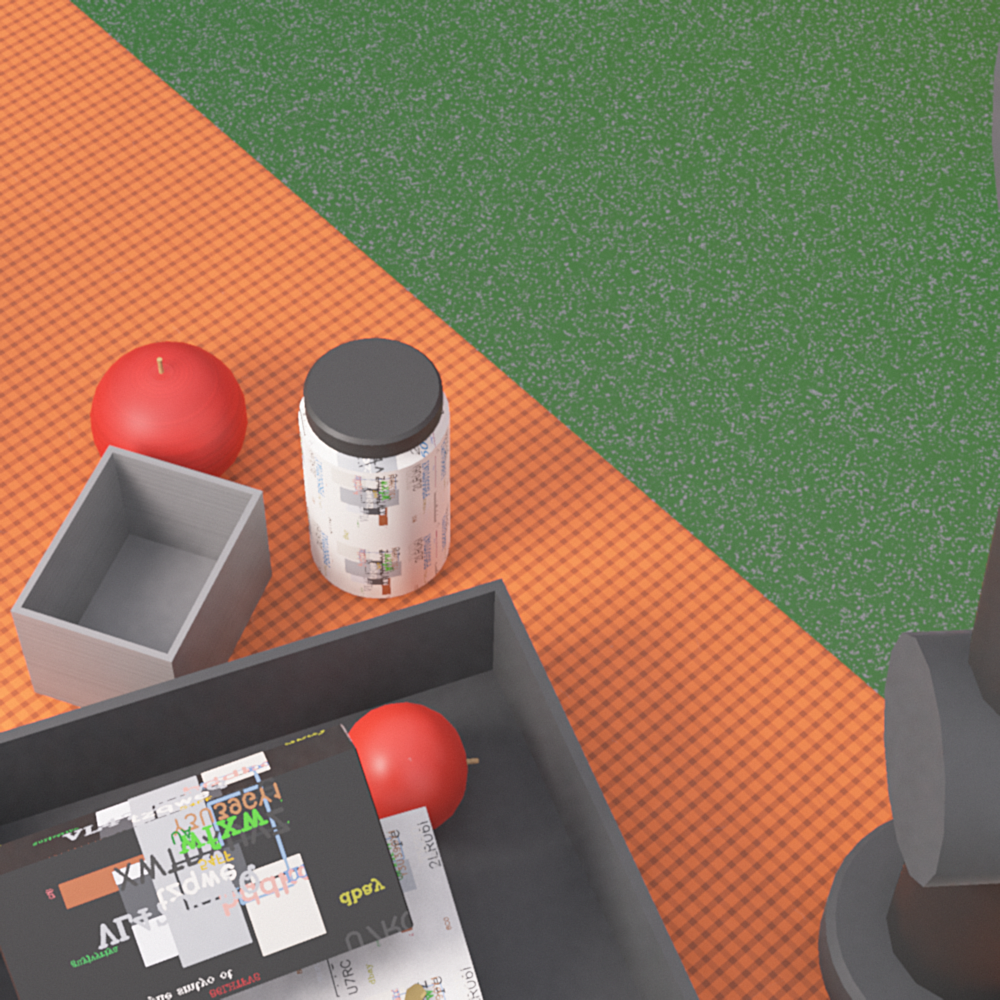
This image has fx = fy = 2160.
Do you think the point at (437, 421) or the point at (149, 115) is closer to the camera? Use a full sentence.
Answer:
Measured from the camera, the closer of the point at (437, 421) and the point at (149, 115) is the point at (437, 421).
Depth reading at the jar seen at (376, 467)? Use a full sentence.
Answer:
The jar seen at (376, 467) has a depth from the camera of 1054 millimeters.
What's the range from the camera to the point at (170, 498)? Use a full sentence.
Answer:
Relative to the camera, the point at (170, 498) sits at a depth of 1125 millimeters.
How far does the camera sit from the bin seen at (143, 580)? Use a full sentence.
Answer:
The bin seen at (143, 580) appears at a camera distance of 1148 millimeters.
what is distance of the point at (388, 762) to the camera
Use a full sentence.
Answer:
In this image, the depth of the point at (388, 762) is roughly 1015 millimeters.
